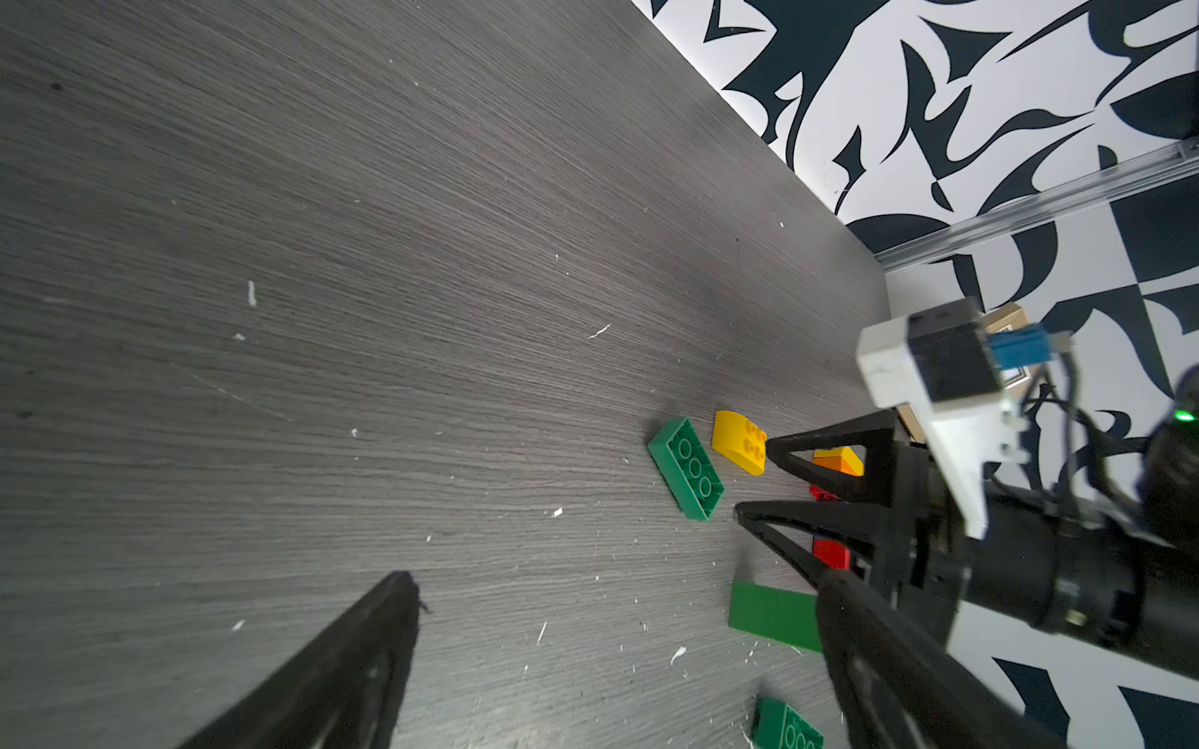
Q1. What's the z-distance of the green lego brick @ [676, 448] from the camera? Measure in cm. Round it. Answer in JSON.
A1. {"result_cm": 29}

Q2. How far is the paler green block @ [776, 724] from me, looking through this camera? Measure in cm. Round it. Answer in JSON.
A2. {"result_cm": 31}

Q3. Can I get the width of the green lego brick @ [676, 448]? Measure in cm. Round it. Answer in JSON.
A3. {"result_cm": 4}

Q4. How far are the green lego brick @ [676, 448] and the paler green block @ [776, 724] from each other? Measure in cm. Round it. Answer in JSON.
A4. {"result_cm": 21}

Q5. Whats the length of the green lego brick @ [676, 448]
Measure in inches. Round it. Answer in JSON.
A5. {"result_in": 3}

